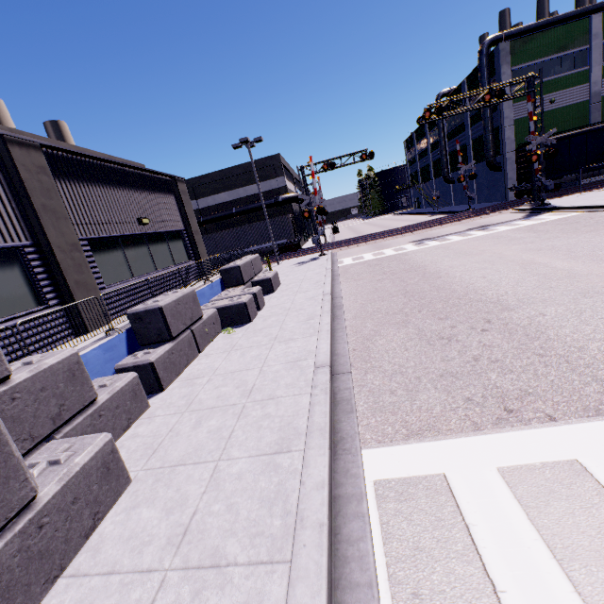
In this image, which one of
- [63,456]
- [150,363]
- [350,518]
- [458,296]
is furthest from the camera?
[458,296]

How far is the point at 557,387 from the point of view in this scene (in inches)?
176

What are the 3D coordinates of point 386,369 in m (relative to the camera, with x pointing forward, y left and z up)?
(6.07, -1.70, -1.36)

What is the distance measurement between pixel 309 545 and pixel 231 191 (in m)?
37.3

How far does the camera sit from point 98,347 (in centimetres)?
657

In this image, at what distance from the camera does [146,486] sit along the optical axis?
411 cm

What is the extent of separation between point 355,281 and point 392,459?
10.8 m

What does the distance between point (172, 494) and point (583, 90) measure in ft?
150

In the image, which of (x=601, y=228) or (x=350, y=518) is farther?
(x=601, y=228)

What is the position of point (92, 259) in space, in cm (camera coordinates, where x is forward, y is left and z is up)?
(905, 627, 129)

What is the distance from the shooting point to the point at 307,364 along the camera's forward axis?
649cm

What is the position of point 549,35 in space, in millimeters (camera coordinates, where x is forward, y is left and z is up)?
(28906, -23712, 25519)

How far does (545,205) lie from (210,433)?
90.4 feet

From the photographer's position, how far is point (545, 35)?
28922mm

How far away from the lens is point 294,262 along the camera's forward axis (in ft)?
80.9

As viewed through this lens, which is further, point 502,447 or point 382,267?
point 382,267

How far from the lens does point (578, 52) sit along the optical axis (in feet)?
95.6

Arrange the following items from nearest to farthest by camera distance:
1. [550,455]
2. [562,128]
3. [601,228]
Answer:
1. [550,455]
2. [601,228]
3. [562,128]

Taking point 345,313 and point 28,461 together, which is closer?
point 28,461

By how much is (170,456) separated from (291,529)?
8.08 ft

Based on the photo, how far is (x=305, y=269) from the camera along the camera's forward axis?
65.1ft

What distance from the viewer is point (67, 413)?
4578 millimetres

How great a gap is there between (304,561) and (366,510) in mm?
881
